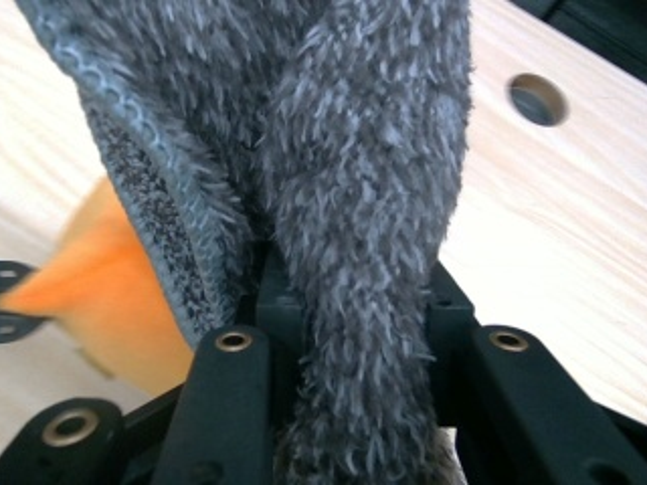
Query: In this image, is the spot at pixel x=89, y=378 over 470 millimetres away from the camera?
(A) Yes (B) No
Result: (B) No
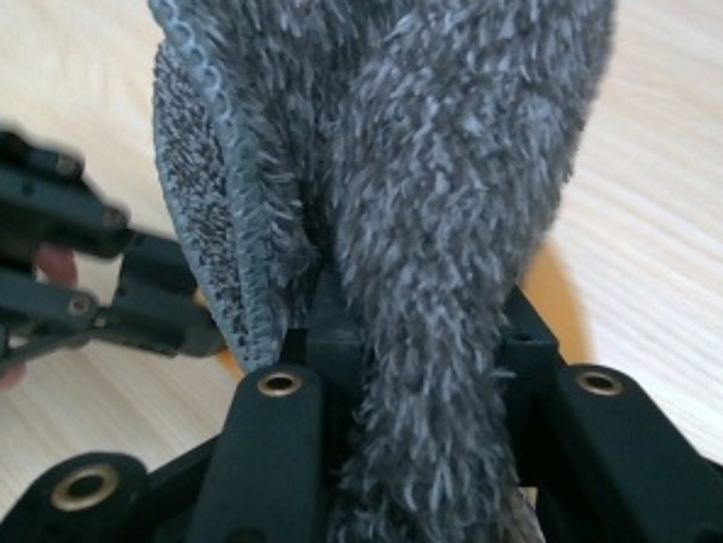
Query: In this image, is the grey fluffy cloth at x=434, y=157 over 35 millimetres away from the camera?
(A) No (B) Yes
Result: (B) Yes
